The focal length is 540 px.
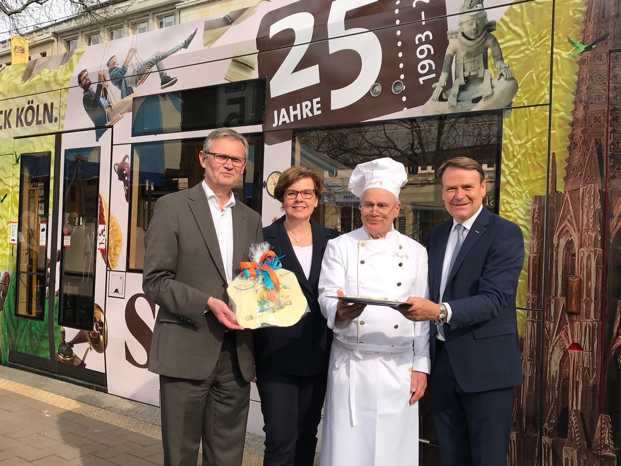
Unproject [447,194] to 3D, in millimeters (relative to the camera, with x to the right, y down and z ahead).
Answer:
(651, -180, 2576)

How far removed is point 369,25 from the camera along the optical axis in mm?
3719

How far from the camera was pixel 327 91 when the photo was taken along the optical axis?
3.89 meters

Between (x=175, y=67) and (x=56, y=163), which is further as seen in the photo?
(x=56, y=163)

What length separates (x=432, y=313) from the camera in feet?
7.46

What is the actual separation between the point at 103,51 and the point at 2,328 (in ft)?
11.3

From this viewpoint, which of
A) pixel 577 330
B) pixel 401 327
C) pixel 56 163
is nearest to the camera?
pixel 401 327

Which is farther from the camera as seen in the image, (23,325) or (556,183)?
(23,325)

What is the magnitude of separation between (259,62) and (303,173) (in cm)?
176

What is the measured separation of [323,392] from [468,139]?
5.71 ft

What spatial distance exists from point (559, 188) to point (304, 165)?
5.79 ft

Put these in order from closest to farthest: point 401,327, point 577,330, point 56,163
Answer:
point 401,327 < point 577,330 < point 56,163

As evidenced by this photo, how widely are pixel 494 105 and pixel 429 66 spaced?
0.51 m

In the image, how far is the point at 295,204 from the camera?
288cm

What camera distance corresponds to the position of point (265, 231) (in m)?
2.98

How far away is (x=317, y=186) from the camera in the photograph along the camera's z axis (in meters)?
2.95

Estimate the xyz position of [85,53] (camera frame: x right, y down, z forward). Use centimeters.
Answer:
(-231, -184, 558)

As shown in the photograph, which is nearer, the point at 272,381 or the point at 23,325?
the point at 272,381

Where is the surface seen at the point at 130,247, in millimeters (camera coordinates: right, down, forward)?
(-1666, 137, 5039)

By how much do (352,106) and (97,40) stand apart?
38881mm

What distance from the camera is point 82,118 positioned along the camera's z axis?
5559mm

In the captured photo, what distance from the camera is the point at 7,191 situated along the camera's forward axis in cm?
643

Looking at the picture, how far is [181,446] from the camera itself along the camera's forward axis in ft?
8.70
